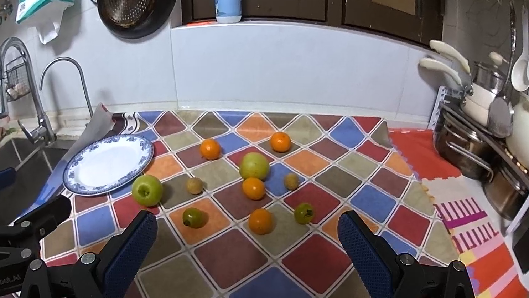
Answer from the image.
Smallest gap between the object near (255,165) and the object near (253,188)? 1.2 cm.
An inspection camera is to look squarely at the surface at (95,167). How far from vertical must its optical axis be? 1 degree.
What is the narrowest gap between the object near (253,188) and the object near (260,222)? 4.0 cm.
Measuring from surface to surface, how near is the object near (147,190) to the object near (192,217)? 5.0 cm.
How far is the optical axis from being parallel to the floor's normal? 57 degrees.
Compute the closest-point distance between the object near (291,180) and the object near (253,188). 4.0 cm.
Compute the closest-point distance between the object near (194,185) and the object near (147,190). 3.9 cm.
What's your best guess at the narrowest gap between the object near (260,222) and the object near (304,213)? 3.6 cm.
